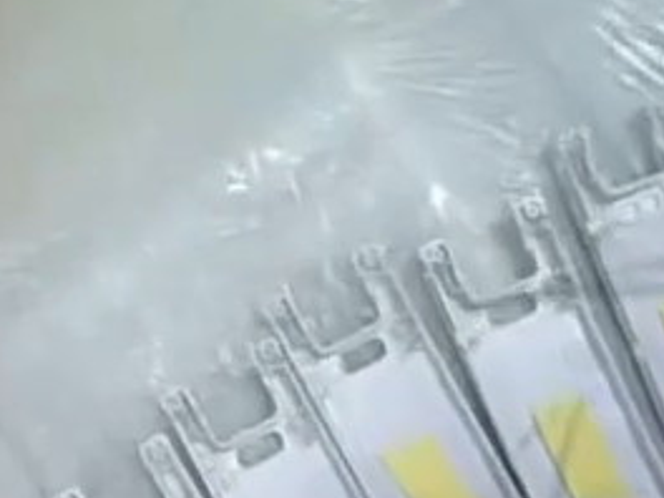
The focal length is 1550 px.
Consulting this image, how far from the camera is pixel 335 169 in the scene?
0.462m

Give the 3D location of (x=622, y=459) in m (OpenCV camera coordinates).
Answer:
(0.084, 0.061, 0.460)

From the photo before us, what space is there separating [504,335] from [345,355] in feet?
0.151

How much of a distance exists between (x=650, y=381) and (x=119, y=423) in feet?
0.512

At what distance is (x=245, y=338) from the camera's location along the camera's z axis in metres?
0.458

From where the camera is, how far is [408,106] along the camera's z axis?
47.3 centimetres

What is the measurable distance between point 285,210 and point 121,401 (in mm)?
74

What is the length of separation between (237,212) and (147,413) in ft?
0.215

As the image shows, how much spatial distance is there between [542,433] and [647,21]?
0.130m

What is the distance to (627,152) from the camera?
1.571ft

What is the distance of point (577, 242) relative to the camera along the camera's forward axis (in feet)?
1.533

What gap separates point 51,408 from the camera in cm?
45.7

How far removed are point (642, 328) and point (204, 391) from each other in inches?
5.09

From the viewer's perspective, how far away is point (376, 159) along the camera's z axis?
0.464 metres

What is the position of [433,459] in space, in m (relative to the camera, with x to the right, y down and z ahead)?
(0.030, 0.061, 0.456)

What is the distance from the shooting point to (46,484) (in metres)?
0.450

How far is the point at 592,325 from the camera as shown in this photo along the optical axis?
46.5 cm

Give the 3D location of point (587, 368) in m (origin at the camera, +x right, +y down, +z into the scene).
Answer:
(0.074, 0.035, 0.463)
